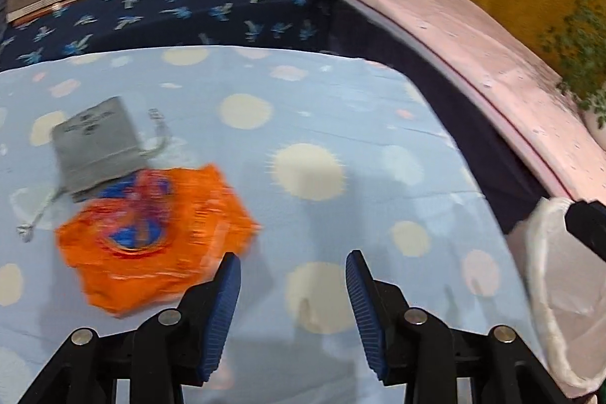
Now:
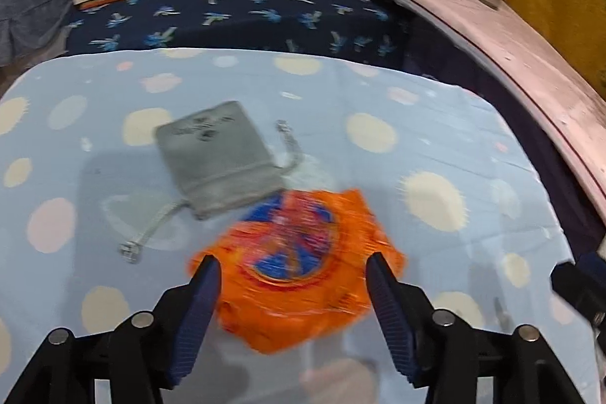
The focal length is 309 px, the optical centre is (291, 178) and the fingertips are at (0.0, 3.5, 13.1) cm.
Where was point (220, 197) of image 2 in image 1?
[90, 180]
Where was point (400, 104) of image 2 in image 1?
[284, 81]
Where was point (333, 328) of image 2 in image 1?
[166, 290]
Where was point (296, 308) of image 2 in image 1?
[137, 273]
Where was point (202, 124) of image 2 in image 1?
[87, 120]
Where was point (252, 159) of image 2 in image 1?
[122, 146]
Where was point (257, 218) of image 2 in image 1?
[113, 195]
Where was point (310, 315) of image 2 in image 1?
[146, 278]
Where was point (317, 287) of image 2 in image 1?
[160, 254]
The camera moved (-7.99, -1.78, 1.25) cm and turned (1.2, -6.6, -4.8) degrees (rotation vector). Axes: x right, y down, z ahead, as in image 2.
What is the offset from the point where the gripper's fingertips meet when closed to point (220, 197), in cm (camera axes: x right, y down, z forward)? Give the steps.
Same point in image 1: (90, 180)
Lens distortion: too large to triangulate
Depth by eye: about 20.0 cm
Right of the camera = (x - centre x) * depth / focal length = (220 - 291) * 20.0 / 309 = -4.6 cm
Down from the camera = (y - centre y) * depth / focal length = (197 - 178) * 20.0 / 309 = 1.2 cm
From the fingertips = (right, down, depth) - fingertips = (-4.6, 1.2, 20.0) - (0.0, 3.5, 13.1) = (-4.6, -2.3, 6.9) cm
Between the fingers? no
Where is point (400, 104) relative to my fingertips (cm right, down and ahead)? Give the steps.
Same point in image 1: (284, 81)
Lens distortion: too large to triangulate
Depth by eye: about 31.5 cm
Right of the camera: about 11.8 cm
Down from the camera: about -8.0 cm
From the fingertips = (right, down, depth) - fingertips = (11.8, -8.0, 31.5) - (0.0, 3.5, 13.1) = (11.8, -11.5, 18.4) cm
Between the fingers? no
